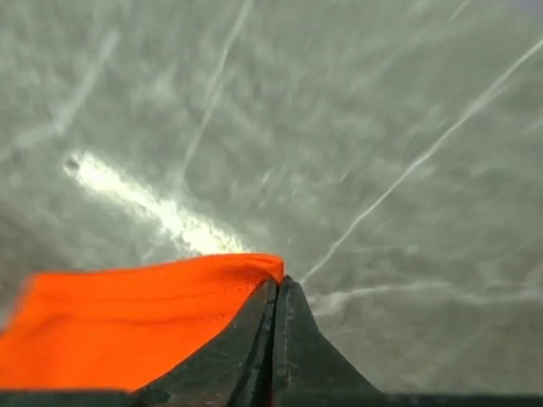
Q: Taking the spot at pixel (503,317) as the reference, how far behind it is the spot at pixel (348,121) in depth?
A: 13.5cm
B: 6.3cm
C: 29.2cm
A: B: 6.3cm
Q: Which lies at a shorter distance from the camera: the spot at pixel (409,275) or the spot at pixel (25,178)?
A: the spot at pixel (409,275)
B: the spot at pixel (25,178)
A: A: the spot at pixel (409,275)
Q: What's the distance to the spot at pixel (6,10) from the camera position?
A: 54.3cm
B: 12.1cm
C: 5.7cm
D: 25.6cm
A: A: 54.3cm
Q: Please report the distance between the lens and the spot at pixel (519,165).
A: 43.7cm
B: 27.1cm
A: A: 43.7cm
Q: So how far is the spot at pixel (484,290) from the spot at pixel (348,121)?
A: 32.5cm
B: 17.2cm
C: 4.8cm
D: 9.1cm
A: B: 17.2cm
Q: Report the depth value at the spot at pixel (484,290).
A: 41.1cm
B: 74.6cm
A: A: 41.1cm
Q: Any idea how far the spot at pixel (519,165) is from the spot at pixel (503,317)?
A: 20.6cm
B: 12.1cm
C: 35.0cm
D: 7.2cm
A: B: 12.1cm
